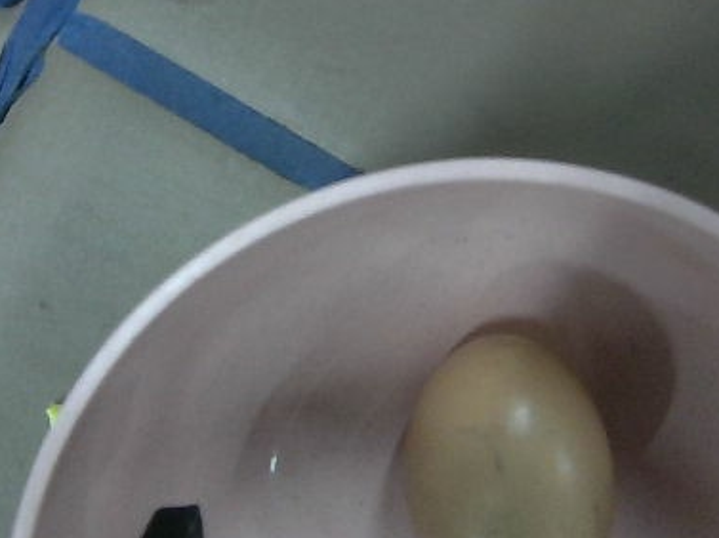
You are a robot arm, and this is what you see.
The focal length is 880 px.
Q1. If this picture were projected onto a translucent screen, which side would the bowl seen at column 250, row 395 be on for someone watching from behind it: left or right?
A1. right

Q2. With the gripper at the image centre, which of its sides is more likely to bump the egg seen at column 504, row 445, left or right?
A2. right

